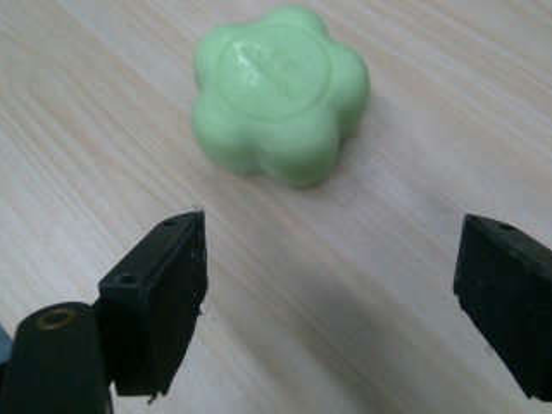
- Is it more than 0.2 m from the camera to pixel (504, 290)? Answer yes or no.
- no
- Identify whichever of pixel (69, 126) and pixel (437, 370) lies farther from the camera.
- pixel (69, 126)
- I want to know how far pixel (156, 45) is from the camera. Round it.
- around 0.18 m
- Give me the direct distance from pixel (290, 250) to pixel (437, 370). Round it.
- around 0.07 m
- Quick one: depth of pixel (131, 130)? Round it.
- around 0.17 m
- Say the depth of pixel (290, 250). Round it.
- around 0.15 m
